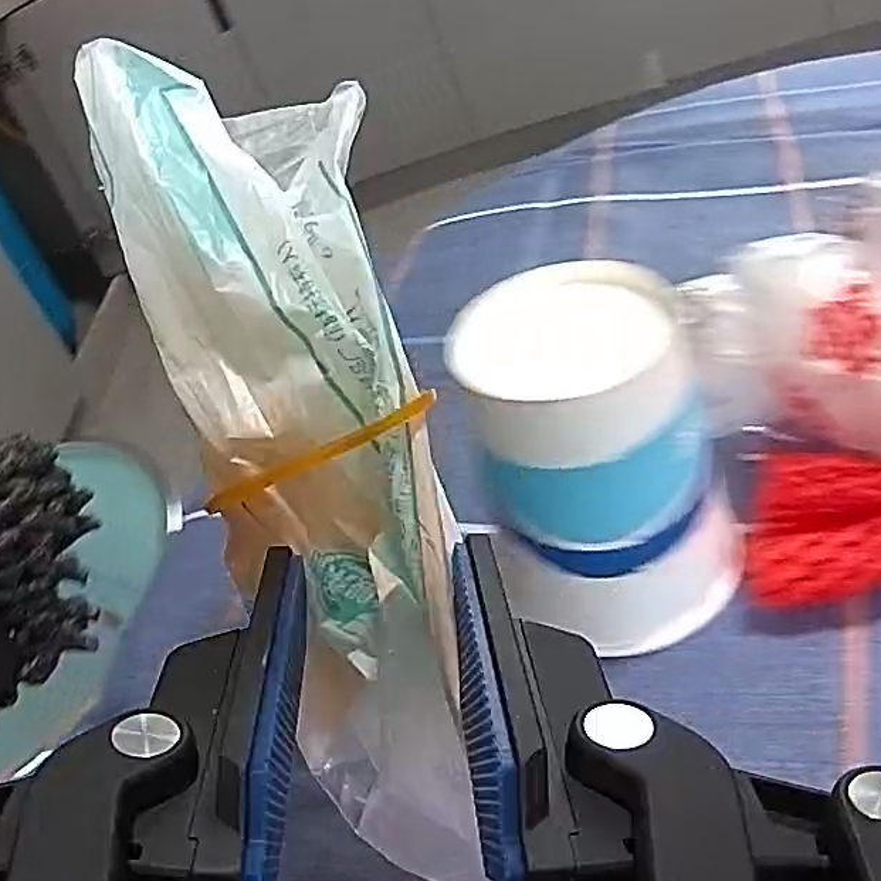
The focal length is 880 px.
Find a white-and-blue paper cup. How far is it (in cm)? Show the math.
Position in the image: (571, 362)
Endpoints: (489, 487), (707, 429)
Size in pixels = √((707 − 489)² + (487 − 429)²) = 226 px
Physical size ≈ 5.3 cm
Depth = focal length × physical size / size in pixels = 880 × 5.3 / 226 = 20.6 cm
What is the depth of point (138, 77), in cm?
11.8
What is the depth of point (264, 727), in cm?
8.3
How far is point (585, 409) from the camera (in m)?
0.180
